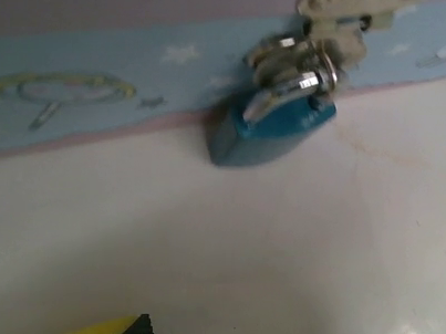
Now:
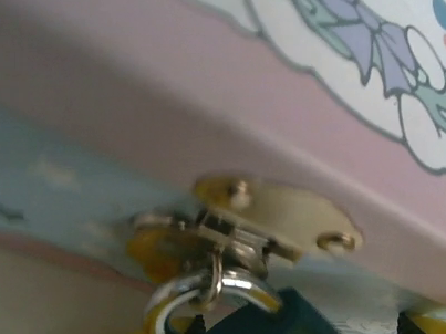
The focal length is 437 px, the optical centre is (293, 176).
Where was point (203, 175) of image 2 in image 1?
moved
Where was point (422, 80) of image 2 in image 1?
out of view
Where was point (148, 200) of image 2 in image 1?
moved
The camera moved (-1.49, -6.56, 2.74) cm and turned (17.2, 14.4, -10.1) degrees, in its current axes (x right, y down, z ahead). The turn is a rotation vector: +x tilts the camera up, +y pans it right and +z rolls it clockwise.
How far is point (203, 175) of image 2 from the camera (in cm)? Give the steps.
Same point in image 1: it moved, so can't triangulate
Depth: about 5.1 cm
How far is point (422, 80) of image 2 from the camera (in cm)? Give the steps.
Same point in image 1: out of view, so can't triangulate
Depth: about 6.5 cm
